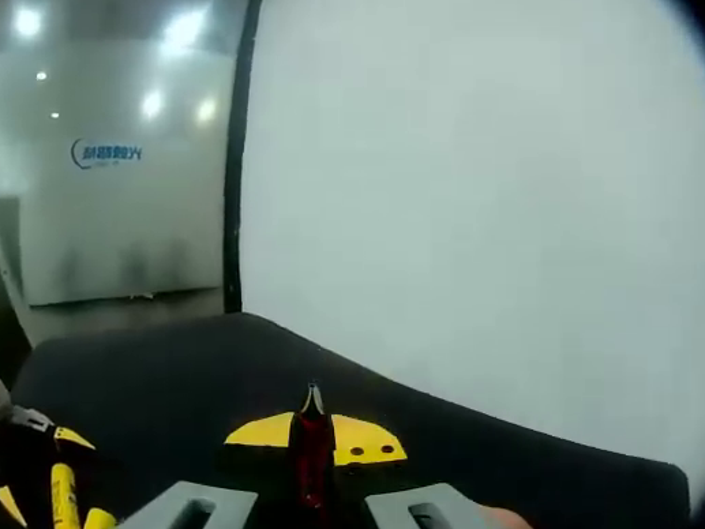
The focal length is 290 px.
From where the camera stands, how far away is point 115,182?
0.622 m

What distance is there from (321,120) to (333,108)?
0.046m

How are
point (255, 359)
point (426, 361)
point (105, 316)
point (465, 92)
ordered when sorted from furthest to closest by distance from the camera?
point (105, 316), point (255, 359), point (426, 361), point (465, 92)

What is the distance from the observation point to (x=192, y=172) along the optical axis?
810 millimetres

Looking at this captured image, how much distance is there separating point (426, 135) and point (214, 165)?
737 mm

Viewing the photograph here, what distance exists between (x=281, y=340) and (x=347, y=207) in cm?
36.0

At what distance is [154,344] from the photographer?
552 millimetres

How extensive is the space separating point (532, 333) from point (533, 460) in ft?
0.570

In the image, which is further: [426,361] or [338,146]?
[338,146]

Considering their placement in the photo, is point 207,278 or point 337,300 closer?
point 337,300

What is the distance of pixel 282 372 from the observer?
506 mm

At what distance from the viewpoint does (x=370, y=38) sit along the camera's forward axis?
483 mm

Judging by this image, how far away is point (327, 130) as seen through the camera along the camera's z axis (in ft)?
1.945

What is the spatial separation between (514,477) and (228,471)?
13.57 inches

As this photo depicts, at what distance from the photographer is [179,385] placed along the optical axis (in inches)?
15.72

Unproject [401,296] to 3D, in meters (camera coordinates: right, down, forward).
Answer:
(0.085, 0.054, 0.493)

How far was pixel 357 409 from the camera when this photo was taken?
40.0 centimetres

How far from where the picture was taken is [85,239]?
575 mm

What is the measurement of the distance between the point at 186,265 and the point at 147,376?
512 millimetres

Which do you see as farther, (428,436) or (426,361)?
(426,361)

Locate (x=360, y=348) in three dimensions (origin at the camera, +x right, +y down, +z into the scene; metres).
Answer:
(0.018, 0.168, 0.564)

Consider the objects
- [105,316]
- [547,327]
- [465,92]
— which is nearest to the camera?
[547,327]

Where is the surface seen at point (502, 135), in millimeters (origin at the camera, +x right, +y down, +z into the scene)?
(220, -186, 348)
